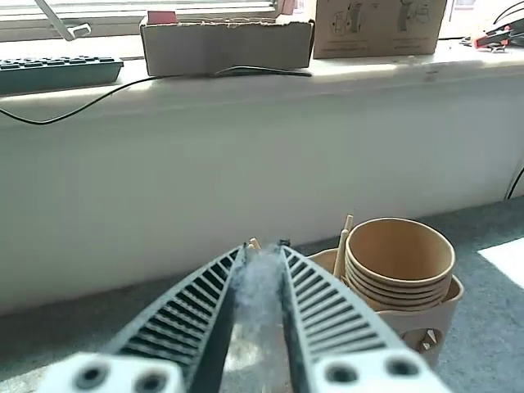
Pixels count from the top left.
the brown cardboard box length estimate:
18.1 centimetres
d(the dark keyboard at pixel x=58, y=69, the brown cardboard box at pixel x=225, y=42):
17.0 centimetres
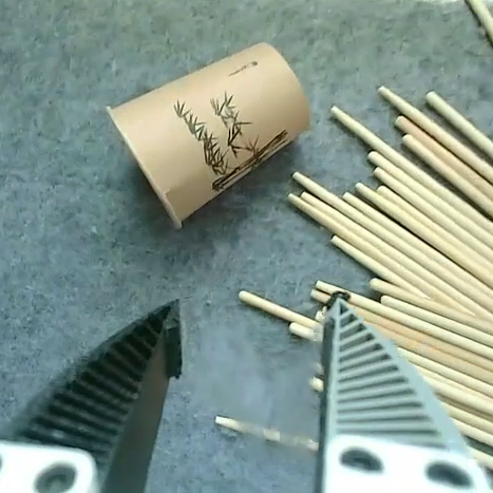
the fallen cup length estimate:
9.1 centimetres
